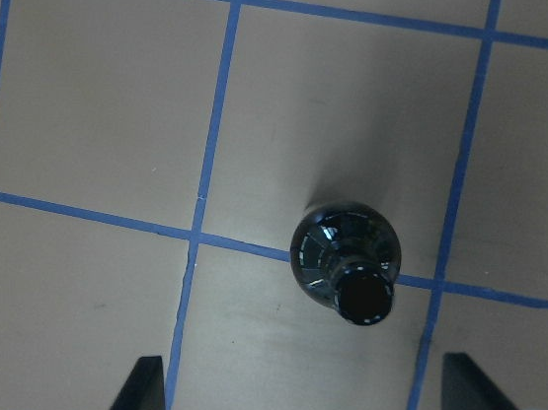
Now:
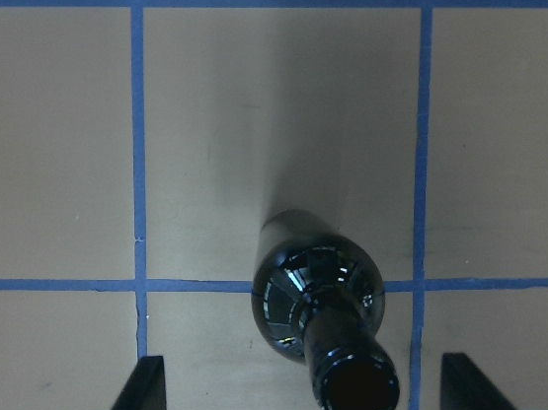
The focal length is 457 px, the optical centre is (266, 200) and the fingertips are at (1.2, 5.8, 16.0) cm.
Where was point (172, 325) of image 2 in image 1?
[214, 276]
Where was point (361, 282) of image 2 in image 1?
[383, 249]
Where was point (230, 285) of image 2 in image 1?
[270, 251]
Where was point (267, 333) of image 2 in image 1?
[300, 277]
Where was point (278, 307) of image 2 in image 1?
[312, 256]
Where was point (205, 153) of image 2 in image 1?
[270, 134]
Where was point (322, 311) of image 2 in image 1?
[346, 258]
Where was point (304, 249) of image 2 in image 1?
[340, 212]
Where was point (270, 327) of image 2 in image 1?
[303, 272]
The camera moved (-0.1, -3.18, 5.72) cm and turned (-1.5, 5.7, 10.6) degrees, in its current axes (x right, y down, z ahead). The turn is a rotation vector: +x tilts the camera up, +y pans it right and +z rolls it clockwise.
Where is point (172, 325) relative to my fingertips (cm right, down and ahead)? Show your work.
In image 1: (214, 276)
Lens distortion: small
Corrected for the turn = (214, 276) rotated by (1.5, -5.7, -10.6) degrees = (182, 277)
Disparity in y = 277 - 325 = -48 px
Pixels from centre = 277 - 200 = 77 px
Depth = (focal length * move down - pixels from centre * move ahead) / disparity = (457 * (-3.18) - 77 * 5.72) / (-48) = (-1453.26 - 440.44) / (-48) = -1893.7 / (-48) = 39.5 cm
Right of the camera = (x - centre x) * depth / focal length = (172 - 266) * 39.5 / 457 = -8.1 cm
Down from the camera = (y - centre y) * depth / focal length = (325 - 200) * 39.5 / 457 = 10.8 cm
Offset = (right, down, depth) - fingertips = (-8.1, 10.8, 39.5) - (1.2, 5.8, 16.0) = (-9.3, 5.0, 23.5) cm
Would the fingertips close on that exact spot? no
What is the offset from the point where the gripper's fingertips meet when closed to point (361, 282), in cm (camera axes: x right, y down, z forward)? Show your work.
In image 1: (383, 249)
Lens distortion: small
Corrected for the turn = (383, 249) rotated by (1.5, -5.7, -10.6) degrees = (341, 218)
Disparity in y = 218 - 282 = -64 px
Pixels from centre = 218 - 200 = 18 px
Depth = (focal length * move down - pixels from centre * move ahead) / disparity = (457 * (-3.18) - 18 * 5.72) / (-64) = (-1453.26 - 102.96) / (-64) = -1556.22 / (-64) = 24.3 cm
Right of the camera = (x - centre x) * depth / focal length = (361 - 266) * 24.3 / 457 = 5.1 cm
Down from the camera = (y - centre y) * depth / focal length = (282 - 200) * 24.3 / 457 = 4.4 cm
Offset = (right, down, depth) - fingertips = (5.1, 4.4, 24.3) - (1.2, 5.8, 16.0) = (3.9, -1.4, 8.3) cm
Would the fingertips close on that exact spot? no
